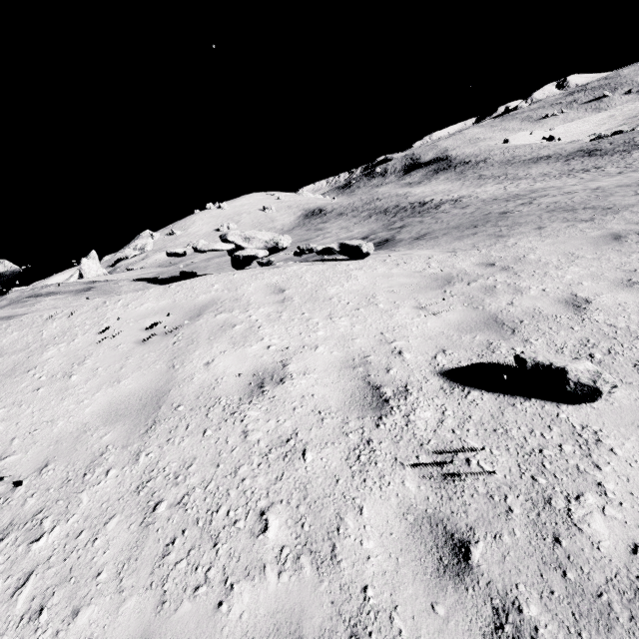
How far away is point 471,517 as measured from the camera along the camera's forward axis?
2045 mm

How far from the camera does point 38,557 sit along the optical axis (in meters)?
2.21

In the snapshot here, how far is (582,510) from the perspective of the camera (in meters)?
1.96

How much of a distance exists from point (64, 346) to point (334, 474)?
4386mm

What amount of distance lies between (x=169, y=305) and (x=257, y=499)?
390 centimetres

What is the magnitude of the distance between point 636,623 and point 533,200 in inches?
871

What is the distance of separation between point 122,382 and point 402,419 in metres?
3.16

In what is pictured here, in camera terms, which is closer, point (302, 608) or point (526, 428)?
point (302, 608)

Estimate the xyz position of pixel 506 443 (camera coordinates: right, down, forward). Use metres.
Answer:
(1.47, 0.97, 2.50)

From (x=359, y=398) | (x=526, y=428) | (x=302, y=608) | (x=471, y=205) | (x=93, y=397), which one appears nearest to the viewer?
(x=302, y=608)

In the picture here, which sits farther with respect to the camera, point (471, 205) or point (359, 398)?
point (471, 205)

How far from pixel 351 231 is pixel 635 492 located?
169 ft

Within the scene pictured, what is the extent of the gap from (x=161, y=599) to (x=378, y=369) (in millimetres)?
2521

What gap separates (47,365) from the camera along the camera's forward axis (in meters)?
4.22

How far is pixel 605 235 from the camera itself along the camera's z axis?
22.8 ft

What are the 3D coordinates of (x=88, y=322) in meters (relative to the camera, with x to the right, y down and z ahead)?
(-3.63, 0.05, 5.02)

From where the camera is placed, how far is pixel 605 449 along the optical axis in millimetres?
2295

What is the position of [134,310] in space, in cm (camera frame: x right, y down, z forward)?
(-301, -15, 520)

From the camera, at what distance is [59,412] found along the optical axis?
350 centimetres

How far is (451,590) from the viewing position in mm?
1722

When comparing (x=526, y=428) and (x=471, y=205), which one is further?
(x=471, y=205)

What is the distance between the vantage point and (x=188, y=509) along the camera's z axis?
2.26 m

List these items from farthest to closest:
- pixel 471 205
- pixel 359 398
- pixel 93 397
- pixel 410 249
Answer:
pixel 471 205 → pixel 410 249 → pixel 93 397 → pixel 359 398
